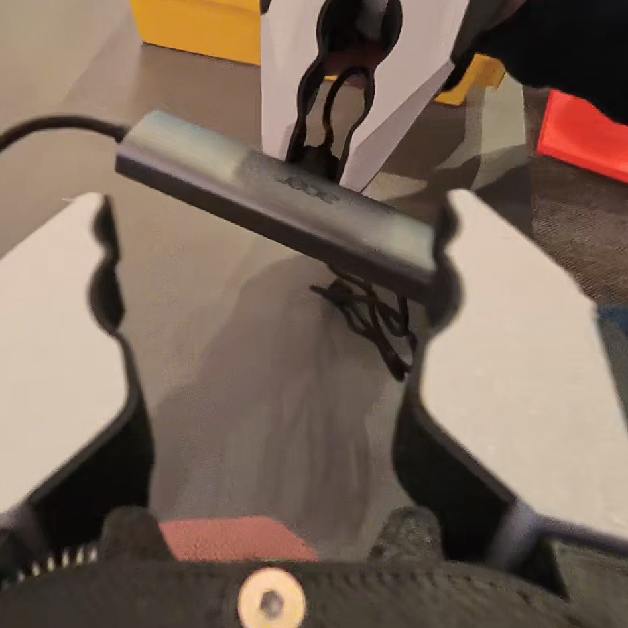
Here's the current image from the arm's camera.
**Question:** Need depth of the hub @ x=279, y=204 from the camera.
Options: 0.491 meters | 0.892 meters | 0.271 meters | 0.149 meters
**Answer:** 0.149 meters

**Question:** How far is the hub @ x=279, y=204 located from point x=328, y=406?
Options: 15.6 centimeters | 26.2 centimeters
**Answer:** 15.6 centimeters

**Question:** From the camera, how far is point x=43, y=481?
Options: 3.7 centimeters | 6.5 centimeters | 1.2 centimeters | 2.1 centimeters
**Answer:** 6.5 centimeters

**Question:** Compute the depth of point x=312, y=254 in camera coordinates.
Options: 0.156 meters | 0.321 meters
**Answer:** 0.156 meters

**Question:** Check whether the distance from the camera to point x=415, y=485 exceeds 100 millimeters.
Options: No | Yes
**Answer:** No

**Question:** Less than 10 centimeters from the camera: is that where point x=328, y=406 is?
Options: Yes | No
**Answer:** No

